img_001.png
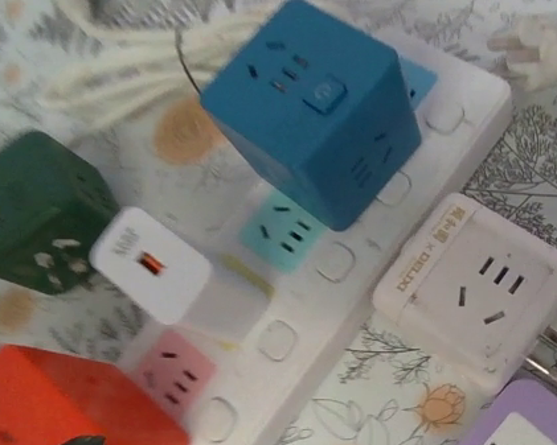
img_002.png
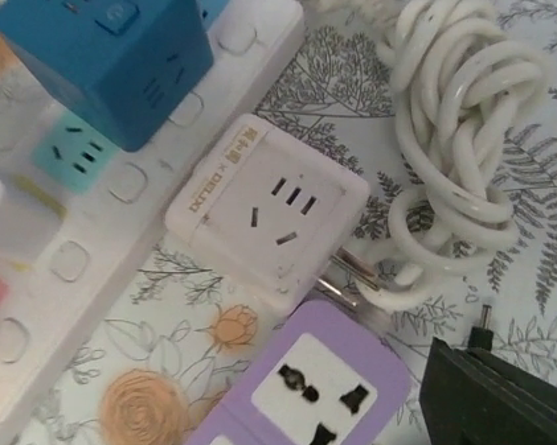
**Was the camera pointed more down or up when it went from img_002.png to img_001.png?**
Up

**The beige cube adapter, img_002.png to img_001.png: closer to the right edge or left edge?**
Right edge

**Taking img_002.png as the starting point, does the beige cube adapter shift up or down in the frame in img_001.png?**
Down

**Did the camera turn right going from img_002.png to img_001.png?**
No

